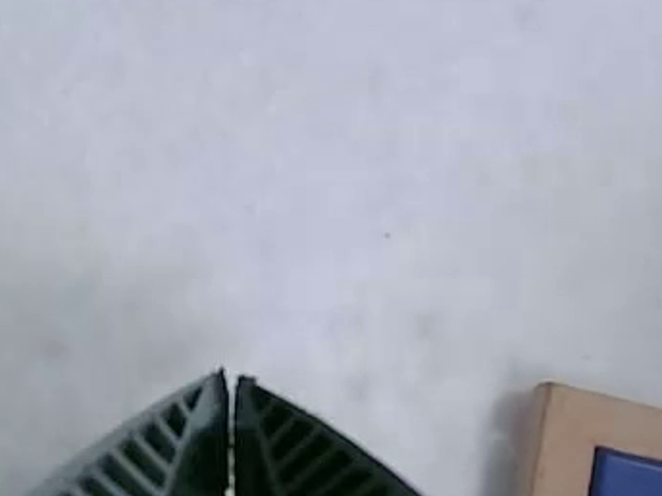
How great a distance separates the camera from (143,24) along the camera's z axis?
0.166 m

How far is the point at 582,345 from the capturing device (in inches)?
6.68

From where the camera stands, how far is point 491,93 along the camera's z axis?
176 millimetres

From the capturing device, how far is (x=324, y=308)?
16.2cm

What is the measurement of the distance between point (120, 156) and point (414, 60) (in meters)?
0.061

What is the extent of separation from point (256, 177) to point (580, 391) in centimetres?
7.0

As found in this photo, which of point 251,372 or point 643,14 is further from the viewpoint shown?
point 643,14

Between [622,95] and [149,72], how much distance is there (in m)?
0.094

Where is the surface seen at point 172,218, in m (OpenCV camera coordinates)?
(-0.029, -0.006, 0.161)

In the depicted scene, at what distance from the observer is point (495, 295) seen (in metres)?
0.168

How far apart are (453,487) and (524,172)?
0.202 feet

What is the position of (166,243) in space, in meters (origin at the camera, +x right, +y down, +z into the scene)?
(-0.030, -0.001, 0.160)

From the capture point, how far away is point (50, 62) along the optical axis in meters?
0.161

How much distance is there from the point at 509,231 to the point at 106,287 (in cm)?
7.7

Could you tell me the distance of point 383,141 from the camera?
170 mm

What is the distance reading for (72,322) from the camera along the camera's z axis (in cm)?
15.4

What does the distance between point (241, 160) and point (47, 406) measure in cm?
5.7

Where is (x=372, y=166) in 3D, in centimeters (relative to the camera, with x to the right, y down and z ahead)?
(0.8, -1.6, 16.9)

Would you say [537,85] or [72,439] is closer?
[72,439]

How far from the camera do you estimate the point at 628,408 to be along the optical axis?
162 millimetres
